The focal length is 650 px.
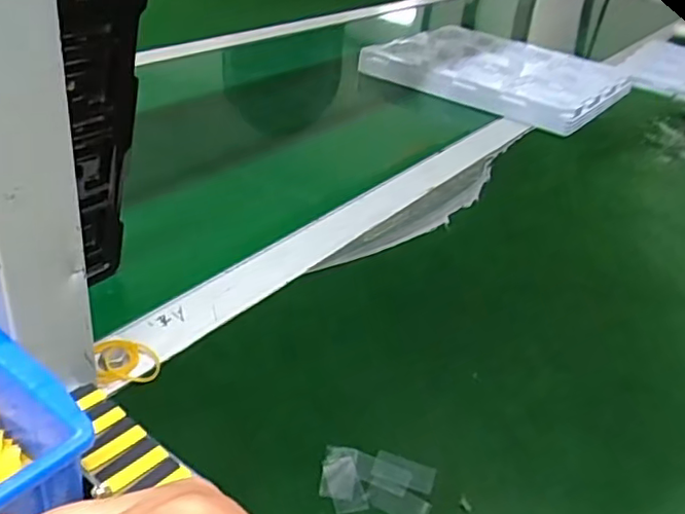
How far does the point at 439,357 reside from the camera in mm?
425

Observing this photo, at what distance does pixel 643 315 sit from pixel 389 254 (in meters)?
0.201

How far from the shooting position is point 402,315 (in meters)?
0.462

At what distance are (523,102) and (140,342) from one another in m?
0.577

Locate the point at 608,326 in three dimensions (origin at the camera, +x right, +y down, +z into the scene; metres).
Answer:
(0.194, 0.051, 0.472)

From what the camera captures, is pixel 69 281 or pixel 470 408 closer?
pixel 69 281

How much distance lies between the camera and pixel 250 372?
0.397 m

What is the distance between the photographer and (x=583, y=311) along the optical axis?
50.5 cm

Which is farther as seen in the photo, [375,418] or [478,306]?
[478,306]

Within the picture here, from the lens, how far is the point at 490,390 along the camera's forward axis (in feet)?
1.309

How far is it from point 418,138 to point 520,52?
229mm

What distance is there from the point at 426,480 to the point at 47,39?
0.272 meters

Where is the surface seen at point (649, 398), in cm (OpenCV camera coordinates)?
(19.1, 8.8, 40.3)

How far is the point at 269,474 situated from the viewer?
0.336m

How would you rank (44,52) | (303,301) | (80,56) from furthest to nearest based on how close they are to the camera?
(303,301), (80,56), (44,52)

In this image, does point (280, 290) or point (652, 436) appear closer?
point (652, 436)

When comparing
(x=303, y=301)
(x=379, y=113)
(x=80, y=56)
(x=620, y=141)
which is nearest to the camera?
(x=80, y=56)

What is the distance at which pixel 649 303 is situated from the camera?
0.504m

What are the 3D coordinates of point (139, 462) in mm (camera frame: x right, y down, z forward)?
(-93, 94, 297)

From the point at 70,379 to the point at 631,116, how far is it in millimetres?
774

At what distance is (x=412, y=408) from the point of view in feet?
1.258

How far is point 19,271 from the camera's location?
28.2 cm

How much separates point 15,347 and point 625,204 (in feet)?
1.793
